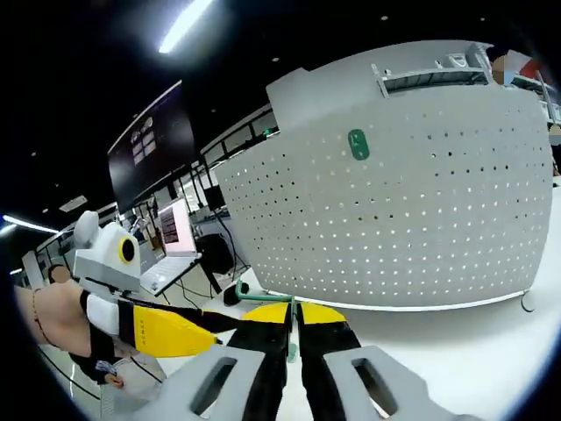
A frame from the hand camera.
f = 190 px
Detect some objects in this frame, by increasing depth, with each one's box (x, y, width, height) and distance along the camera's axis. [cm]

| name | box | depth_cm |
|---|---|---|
| green plastic tag | [348, 129, 22, 32] | 23.3 |
| large black monitor | [109, 84, 87, 128] | 50.6 |
| laptop | [140, 199, 62, 97] | 70.3 |
| black office chair | [195, 233, 39, 42] | 249.3 |

